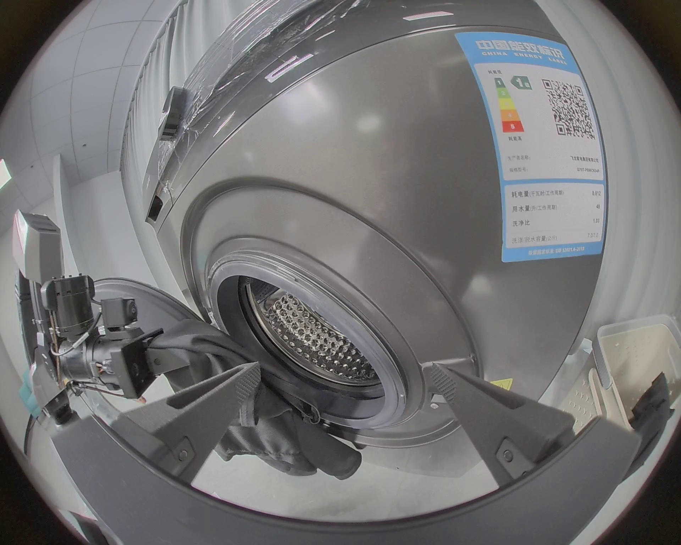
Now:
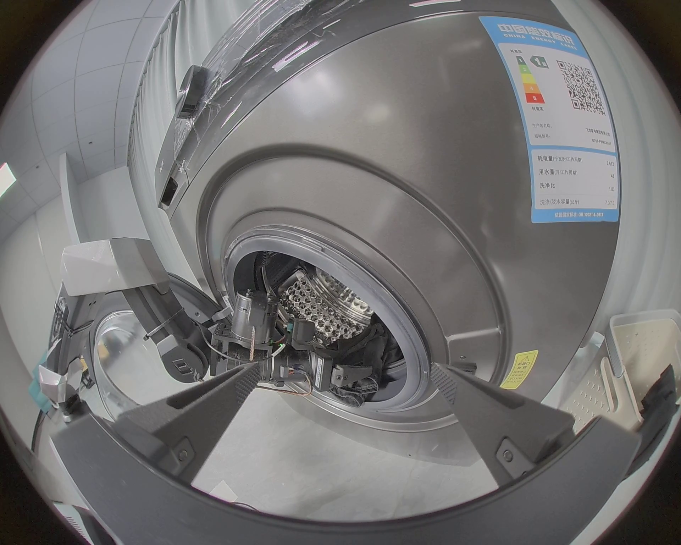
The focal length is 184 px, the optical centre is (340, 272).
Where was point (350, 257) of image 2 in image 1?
[324, 287]
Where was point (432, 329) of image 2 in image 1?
[406, 356]
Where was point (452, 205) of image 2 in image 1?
[419, 244]
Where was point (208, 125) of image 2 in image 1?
[187, 149]
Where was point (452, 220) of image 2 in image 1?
[420, 258]
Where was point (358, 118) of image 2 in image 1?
[325, 154]
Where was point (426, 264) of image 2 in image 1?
[396, 297]
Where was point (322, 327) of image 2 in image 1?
[309, 341]
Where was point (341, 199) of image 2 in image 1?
[312, 232]
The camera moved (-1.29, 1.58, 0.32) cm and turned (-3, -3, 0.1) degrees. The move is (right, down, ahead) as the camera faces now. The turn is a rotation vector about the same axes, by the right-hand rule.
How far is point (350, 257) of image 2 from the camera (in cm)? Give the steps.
Match in image 1: (324, 287)
Lens distortion: small
With the camera's turn undone = (324, 287) rotated by (3, 3, -0.1) degrees = (334, 277)
Parallax in y = 277 − 257 = 20 px
Pixels from centre = 277 − 272 = 5 px
Depth = (focal length × move down − pixels from centre × move ahead) ÷ parallax = (184 × 1.58 − 5 × 0.32) ÷ 20 = (290.72 − 1.6) ÷ 20 = 289.12 ÷ 20 = 14.5 cm
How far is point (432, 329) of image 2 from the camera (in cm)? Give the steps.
Match in image 1: (406, 356)
Lens distortion: too large to triangulate
Estimated depth ≈ 13.8 cm
